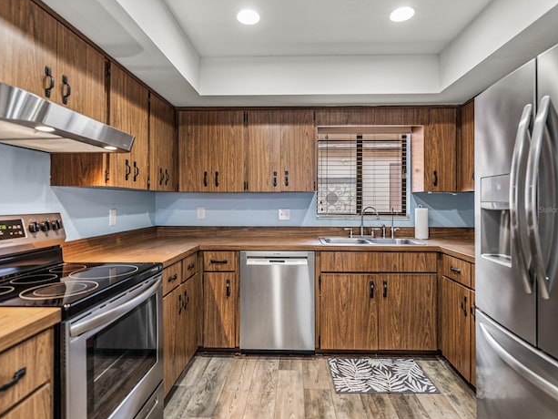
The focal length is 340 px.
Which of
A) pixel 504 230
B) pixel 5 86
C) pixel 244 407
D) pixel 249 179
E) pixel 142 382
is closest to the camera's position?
pixel 5 86

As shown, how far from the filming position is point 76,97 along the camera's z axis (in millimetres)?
1720

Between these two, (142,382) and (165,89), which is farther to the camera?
(165,89)

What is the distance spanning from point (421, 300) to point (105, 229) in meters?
2.52

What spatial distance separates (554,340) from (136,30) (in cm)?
222

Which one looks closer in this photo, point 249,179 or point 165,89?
point 165,89

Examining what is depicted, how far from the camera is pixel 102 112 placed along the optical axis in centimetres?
193

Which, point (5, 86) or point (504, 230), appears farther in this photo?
point (504, 230)

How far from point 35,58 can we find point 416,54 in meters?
2.55

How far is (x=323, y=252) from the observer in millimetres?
2756

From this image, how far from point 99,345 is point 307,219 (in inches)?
91.7

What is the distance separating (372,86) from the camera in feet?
8.95

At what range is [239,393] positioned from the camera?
223cm

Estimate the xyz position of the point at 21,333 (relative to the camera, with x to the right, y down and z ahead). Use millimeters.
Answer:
(-736, 355, 971)

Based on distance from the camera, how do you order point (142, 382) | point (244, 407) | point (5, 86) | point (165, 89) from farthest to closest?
point (165, 89) → point (244, 407) → point (142, 382) → point (5, 86)

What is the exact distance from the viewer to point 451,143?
3.04 m

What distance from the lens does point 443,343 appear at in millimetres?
2632

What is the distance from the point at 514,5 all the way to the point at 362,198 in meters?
1.95

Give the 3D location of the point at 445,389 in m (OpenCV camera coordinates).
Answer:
(1.12, 1.21, 2.26)

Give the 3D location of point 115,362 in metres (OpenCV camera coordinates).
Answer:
(-0.71, 0.66, 1.46)

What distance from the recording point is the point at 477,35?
2.15 m

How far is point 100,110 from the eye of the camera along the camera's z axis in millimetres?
1914

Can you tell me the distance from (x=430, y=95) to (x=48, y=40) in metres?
2.59
